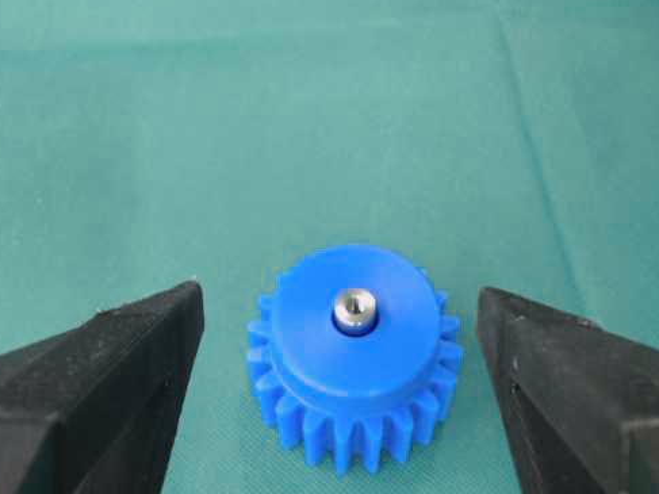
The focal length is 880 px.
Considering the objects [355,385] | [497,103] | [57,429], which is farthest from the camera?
[497,103]

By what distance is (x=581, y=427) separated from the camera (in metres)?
0.112

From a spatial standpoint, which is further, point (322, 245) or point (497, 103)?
point (497, 103)

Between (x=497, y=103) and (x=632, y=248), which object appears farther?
(x=497, y=103)

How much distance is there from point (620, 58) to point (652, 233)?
8.6 cm

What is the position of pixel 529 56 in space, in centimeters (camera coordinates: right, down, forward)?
(8.2, -7.9, 36.4)

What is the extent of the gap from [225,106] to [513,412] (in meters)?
0.234

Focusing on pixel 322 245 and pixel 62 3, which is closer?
pixel 322 245

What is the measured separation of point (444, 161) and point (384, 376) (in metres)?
0.121

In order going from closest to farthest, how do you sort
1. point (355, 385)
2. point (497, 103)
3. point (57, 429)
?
1. point (57, 429)
2. point (355, 385)
3. point (497, 103)

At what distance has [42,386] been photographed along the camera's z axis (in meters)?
0.103

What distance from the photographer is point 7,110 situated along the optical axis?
35.0cm

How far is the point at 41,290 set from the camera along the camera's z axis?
0.307m

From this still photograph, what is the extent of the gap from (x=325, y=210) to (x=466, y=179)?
0.055 metres

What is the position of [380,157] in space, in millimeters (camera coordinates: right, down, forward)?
(20, -34, 337)

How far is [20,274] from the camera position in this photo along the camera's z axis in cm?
31.0

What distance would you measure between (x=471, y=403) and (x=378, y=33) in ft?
0.552

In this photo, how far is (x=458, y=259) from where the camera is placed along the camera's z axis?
1.025 ft

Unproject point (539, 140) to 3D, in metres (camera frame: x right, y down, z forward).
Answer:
(0.081, -0.041, 0.341)

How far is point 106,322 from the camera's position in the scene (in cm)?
12.6

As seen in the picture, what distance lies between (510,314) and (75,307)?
0.654 ft

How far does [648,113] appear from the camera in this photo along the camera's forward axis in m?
0.347

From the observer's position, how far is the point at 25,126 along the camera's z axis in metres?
0.346
